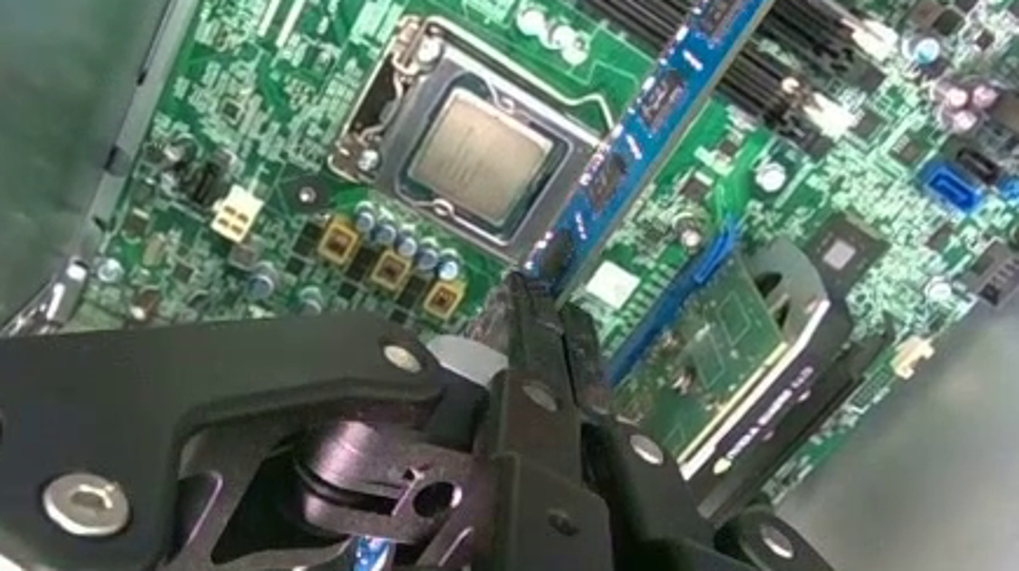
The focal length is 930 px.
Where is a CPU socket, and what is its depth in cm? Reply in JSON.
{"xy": [457, 134], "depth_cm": 26.4}
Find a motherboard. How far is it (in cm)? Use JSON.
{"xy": [432, 29], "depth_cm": 25.2}
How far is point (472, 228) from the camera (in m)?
0.279
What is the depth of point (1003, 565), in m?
0.241
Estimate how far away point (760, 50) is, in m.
0.251
